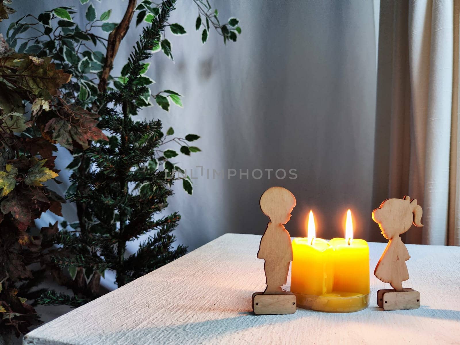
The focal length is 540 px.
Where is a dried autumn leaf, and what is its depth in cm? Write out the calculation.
Pixel: (75, 130)
Edges: (44, 129), (101, 130)
Apparent size = √((101 − 44)² + (130 − 129)²) = 57 px
Physical size ≈ 8.8 cm
Distance = focal length × physical size ÷ apparent size = 540 × 8.8 ÷ 57 = 83.4 cm
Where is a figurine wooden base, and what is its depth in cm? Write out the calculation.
Pixel: (398, 299)
Edges: (377, 299), (419, 299)
Apparent size = 419 − 377 = 42 px
Physical size ≈ 4.9 cm
Distance = focal length × physical size ÷ apparent size = 540 × 4.9 ÷ 42 = 63.0 cm
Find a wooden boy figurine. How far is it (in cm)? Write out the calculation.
Pixel: (275, 253)
Edges: (273, 312), (278, 187)
Apparent size = √((278 − 273)² + (312 − 187)²) = 125 px
Physical size ≈ 13.9 cm
Distance = focal length × physical size ÷ apparent size = 540 × 13.9 ÷ 125 = 60.0 cm
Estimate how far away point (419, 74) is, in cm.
123.4
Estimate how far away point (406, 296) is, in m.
0.62
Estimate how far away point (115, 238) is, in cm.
103.8
